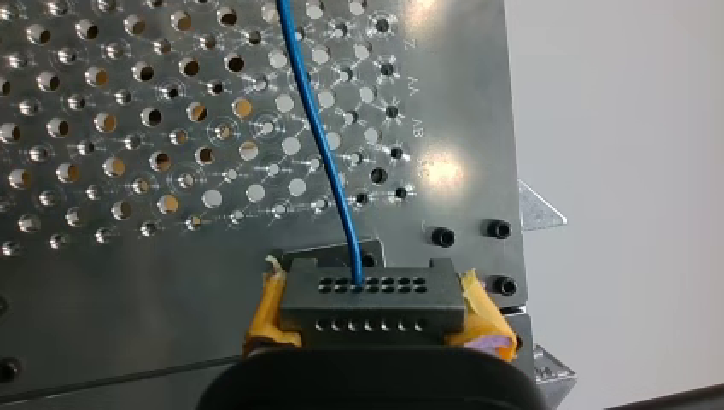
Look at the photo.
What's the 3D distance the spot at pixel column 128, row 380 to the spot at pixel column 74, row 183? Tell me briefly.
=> It comes to 9.6 cm.
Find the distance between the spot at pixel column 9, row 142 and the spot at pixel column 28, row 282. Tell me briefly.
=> I'd say 6.3 cm.
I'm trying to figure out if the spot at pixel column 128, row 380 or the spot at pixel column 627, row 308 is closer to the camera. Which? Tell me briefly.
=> Closer: the spot at pixel column 128, row 380
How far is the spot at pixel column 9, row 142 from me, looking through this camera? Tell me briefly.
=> Looks like 22.6 cm.
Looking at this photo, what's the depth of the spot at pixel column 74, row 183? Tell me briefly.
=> Roughly 23.2 cm from the viewpoint.
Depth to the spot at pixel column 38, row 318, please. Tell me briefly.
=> 23.6 cm, roughly.
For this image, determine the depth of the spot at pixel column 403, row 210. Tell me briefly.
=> Roughly 25.6 cm.
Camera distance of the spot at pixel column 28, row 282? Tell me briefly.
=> I'd estimate 23.4 cm.
